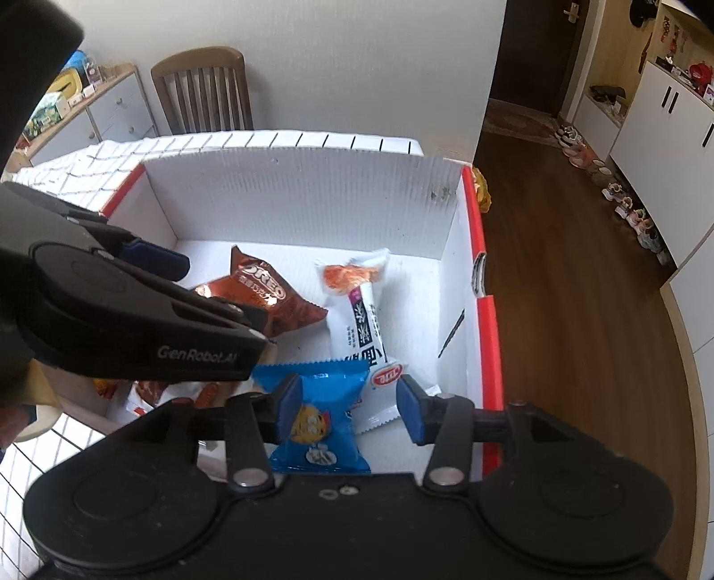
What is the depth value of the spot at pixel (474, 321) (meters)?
~0.156m
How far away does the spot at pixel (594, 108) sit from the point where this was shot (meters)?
~1.569m
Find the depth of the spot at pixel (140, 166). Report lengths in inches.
~9.0in
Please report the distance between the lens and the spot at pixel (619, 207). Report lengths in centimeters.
~139.9cm
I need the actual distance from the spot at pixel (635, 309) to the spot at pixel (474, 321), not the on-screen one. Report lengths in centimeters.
~154.8cm
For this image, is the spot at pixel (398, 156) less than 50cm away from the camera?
Yes
